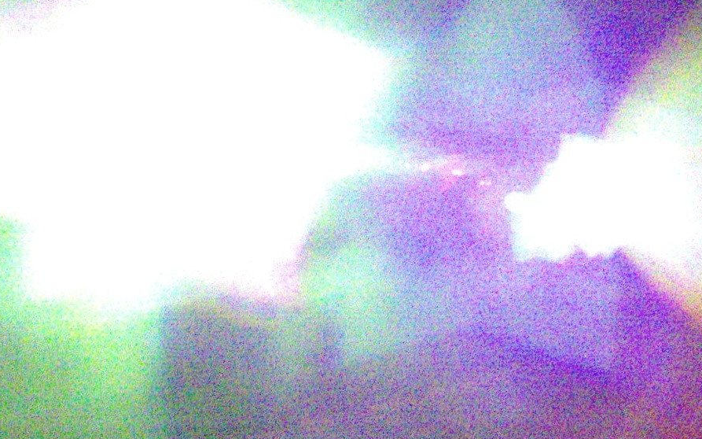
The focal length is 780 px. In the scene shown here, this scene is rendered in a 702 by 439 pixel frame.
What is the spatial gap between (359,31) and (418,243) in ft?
107

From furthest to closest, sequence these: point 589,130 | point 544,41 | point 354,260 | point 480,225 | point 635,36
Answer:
point 544,41 → point 635,36 → point 589,130 → point 480,225 → point 354,260

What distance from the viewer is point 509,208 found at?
15.7 meters

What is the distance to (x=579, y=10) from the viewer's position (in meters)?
40.0

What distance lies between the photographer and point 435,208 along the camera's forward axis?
14406 millimetres

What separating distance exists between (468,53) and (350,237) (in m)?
30.7

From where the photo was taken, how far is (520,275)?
10477 millimetres

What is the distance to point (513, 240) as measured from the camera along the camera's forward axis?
1265 centimetres

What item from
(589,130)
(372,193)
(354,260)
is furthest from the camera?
(589,130)

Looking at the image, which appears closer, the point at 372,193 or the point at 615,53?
the point at 372,193

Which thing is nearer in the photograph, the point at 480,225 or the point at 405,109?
the point at 480,225

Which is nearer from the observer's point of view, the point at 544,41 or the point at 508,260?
the point at 508,260

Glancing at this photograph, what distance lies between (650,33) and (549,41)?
5407mm

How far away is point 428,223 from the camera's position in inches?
542

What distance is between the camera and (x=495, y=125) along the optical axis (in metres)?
40.8

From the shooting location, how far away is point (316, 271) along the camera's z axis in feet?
31.4

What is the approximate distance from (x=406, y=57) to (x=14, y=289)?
118 ft

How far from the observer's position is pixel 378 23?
140 feet

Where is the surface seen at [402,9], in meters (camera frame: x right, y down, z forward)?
(2.89, -11.12, 42.26)

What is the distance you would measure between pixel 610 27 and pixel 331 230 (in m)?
31.0

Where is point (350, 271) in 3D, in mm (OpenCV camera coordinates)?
(7, 609, 9776)

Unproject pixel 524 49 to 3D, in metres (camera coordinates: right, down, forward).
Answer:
(9.53, -8.91, 41.53)

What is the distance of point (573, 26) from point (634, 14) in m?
3.68
